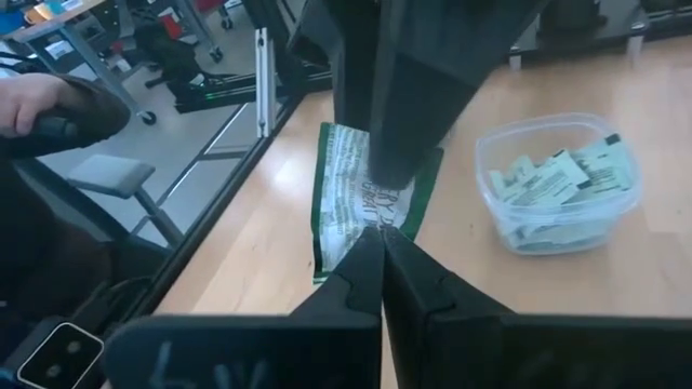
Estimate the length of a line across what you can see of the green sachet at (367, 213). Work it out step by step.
True size ≈ 3.6 cm
Edge pixels: (313, 200), (420, 226)
Size in the image = √((420 - 313)² + (226 - 200)²) = 110 px
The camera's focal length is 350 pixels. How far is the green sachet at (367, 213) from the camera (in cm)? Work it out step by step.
Distance = focal length · true size / size in the image = 350 · 3.6 / 110 = 11.5 cm
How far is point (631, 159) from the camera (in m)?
0.20
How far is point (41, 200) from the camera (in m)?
0.58
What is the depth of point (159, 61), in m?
0.62
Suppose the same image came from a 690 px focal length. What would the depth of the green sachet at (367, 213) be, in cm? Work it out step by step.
Distance = focal length · true size / size in the image = 690 · 3.6 / 110 = 22.6 cm
